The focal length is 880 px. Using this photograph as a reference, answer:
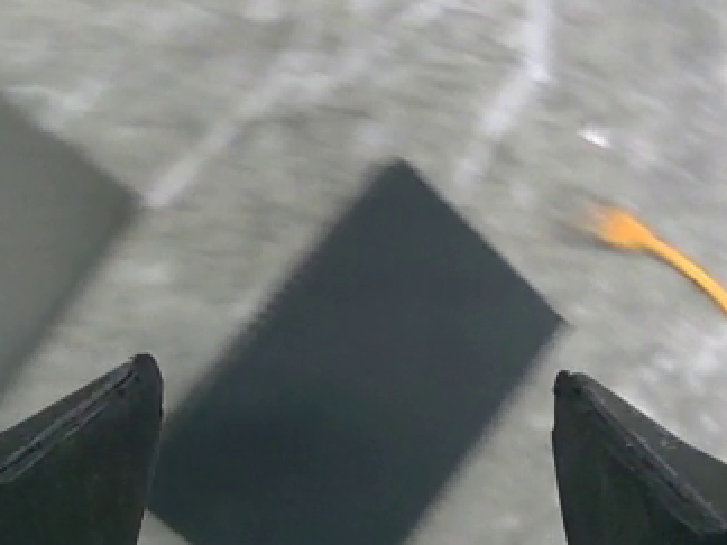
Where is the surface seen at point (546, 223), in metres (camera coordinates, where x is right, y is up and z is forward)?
(0.081, 0.022, 0.385)

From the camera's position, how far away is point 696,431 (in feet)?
1.348

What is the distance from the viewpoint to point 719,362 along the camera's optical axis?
416 millimetres

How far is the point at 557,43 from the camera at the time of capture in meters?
0.389

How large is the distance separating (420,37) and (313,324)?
13.2cm

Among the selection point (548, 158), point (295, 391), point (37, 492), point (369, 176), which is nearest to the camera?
point (37, 492)

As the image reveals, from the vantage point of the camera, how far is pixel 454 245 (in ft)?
1.125

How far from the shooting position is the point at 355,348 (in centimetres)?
32.9

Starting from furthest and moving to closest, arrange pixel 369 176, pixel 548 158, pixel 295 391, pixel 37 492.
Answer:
pixel 548 158 > pixel 369 176 > pixel 295 391 > pixel 37 492

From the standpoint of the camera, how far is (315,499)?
1.058ft

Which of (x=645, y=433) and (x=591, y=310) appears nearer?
(x=645, y=433)

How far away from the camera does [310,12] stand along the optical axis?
1.152 ft

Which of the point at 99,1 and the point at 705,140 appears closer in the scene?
the point at 99,1

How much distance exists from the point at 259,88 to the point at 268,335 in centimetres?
9.8

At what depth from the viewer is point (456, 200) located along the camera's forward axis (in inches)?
14.60

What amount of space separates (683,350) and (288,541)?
8.20 inches

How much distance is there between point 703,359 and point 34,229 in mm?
301

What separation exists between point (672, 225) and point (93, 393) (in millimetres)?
337

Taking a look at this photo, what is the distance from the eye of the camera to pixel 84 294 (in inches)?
12.61

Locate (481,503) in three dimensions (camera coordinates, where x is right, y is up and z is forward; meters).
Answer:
(0.050, -0.099, 0.372)

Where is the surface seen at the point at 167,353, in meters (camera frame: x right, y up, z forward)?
(-0.073, -0.030, 0.330)

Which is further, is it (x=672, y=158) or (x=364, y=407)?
(x=672, y=158)

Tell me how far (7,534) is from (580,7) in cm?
36.1
